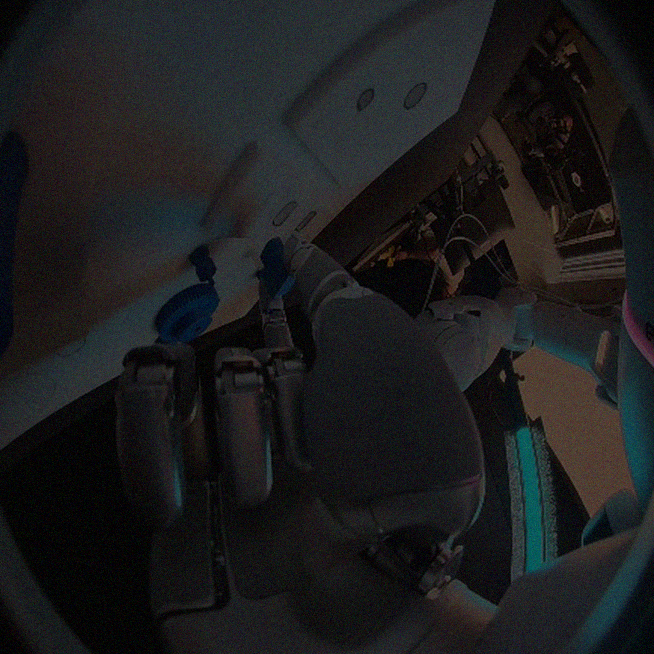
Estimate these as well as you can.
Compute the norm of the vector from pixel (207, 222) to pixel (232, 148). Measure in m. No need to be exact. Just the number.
0.04

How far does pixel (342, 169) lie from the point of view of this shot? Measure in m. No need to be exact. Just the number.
0.14

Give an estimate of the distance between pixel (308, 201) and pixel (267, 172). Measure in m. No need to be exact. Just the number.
0.06

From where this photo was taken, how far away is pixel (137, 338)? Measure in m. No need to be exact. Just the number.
0.13

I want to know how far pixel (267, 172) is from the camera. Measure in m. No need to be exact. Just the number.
0.10

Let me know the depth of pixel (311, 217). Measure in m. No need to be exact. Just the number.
0.18

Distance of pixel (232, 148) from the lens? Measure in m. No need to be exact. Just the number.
0.08

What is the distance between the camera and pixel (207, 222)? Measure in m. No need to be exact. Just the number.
0.10

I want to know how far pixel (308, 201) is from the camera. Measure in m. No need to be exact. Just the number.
0.15

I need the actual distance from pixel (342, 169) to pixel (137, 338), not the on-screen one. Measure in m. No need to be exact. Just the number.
0.21

